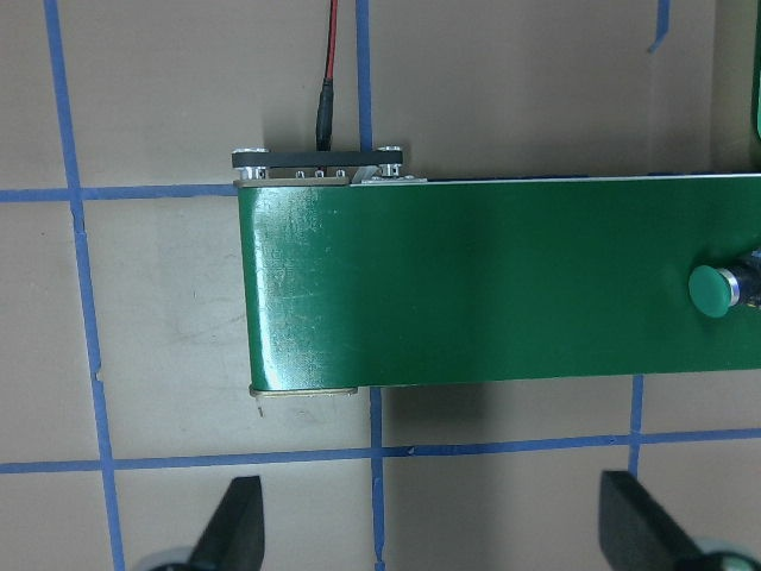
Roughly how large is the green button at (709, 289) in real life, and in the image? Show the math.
Real size ~ 3.7 cm
Edge pixels: (709, 267), (709, 315)
Size in the image = 315 - 267 = 48 px
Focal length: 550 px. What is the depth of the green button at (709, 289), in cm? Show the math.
Depth = focal length * real size / size in the image = 550 * 3.7 / 48 = 42.4 cm
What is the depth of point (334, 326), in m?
0.40
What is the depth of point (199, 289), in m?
0.47
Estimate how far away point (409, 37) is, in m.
0.44
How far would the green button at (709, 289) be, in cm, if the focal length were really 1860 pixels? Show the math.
Depth = focal length * real size / size in the image = 1860 * 3.7 / 48 = 143.4 cm
